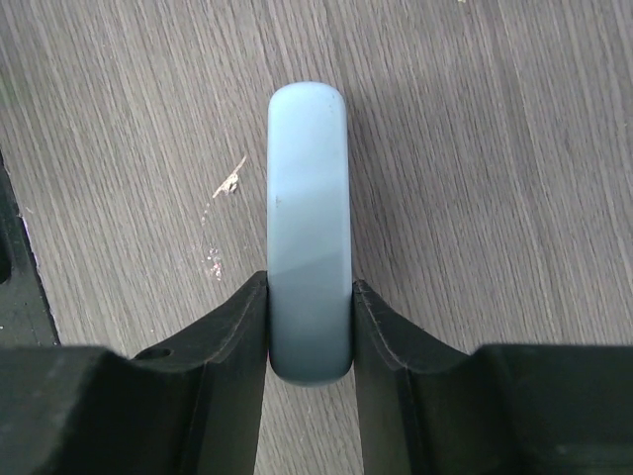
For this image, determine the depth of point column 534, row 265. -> around 17.0 cm
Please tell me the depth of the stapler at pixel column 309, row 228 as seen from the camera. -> around 12.4 cm
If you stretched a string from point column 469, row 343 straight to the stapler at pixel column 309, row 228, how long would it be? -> around 10.1 cm
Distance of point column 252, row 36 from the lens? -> around 16.7 cm
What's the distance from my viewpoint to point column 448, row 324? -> around 17.4 cm
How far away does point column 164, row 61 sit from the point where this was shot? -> around 16.9 cm
